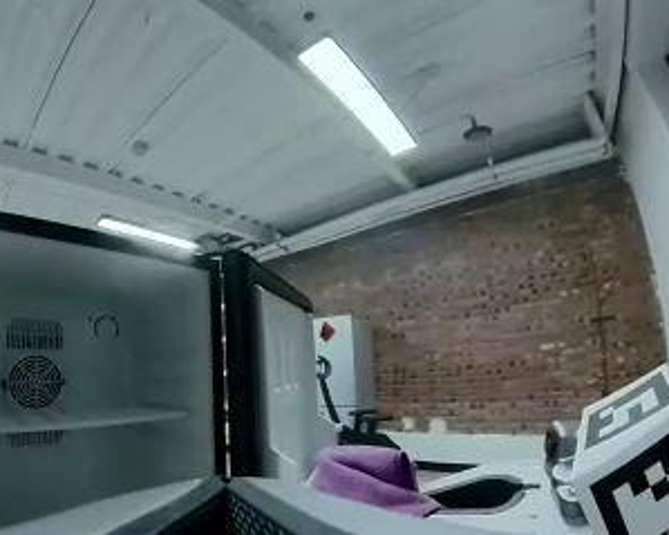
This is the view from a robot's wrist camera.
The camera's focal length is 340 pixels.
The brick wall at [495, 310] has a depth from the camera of three hundred eleven centimetres.
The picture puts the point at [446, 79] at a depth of two hundred twenty-eight centimetres.
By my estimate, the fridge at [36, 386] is thirty-four centimetres from the camera.
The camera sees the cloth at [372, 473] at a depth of twenty-one centimetres.
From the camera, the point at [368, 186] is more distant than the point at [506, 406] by seventy-five centimetres.
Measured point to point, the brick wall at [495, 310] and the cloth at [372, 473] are three hundred twenty-five centimetres apart.
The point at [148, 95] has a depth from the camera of one hundred ninety-two centimetres.
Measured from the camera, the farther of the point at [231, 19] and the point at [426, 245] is the point at [426, 245].
